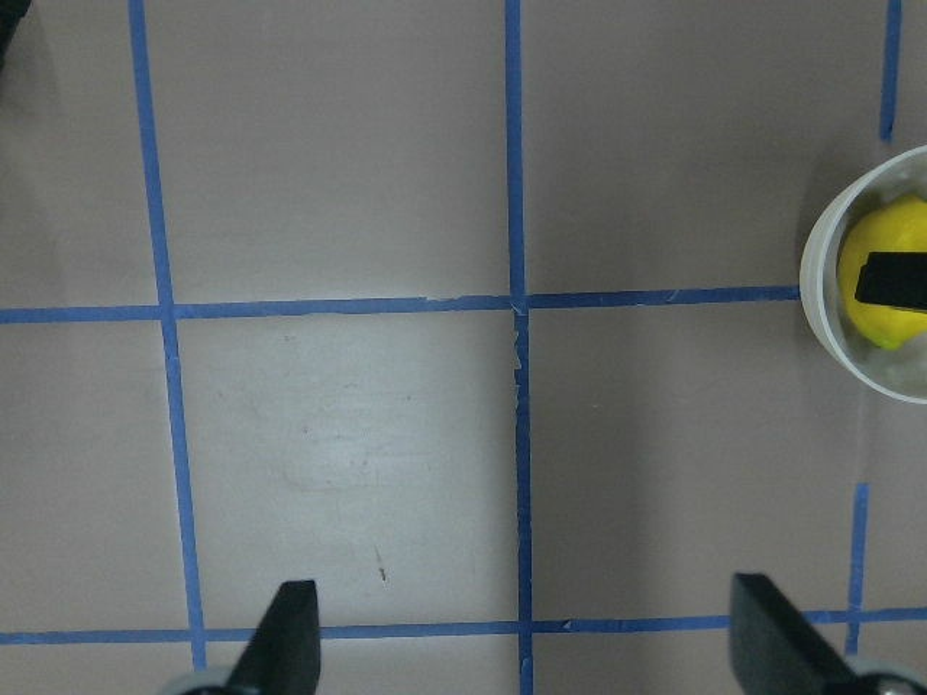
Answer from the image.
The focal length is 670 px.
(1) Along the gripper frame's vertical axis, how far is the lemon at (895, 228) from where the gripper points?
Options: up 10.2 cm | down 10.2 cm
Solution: up 10.2 cm
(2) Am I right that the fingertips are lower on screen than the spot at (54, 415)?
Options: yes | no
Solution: yes
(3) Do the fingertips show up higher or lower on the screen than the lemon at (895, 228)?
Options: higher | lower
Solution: lower
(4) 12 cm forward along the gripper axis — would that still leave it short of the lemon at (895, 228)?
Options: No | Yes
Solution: Yes
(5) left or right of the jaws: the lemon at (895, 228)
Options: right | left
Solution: right
